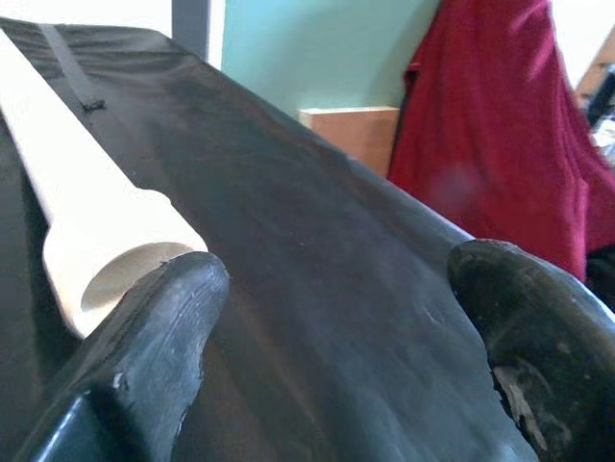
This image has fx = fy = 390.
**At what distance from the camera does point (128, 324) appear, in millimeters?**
~64 mm

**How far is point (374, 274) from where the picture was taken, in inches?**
~6.9 in

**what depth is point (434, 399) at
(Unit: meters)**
~0.128 m

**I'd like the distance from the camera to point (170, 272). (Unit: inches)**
~3.1 in

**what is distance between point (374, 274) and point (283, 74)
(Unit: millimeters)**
~741 mm

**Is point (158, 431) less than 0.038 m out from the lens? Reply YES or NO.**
NO

